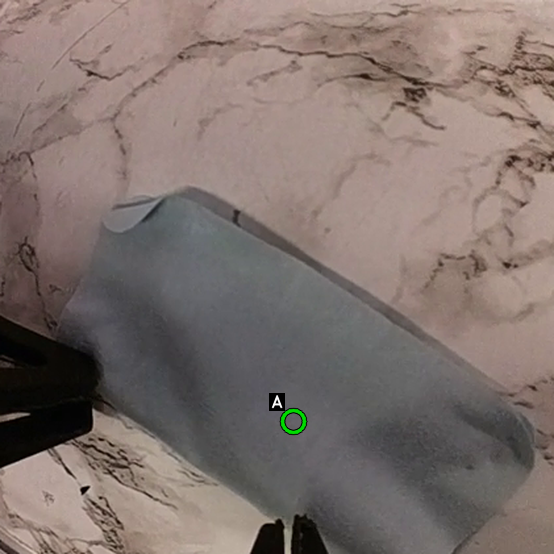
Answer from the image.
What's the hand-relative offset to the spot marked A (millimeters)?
right: 2 mm, up: 10 mm, forward: 32 mm

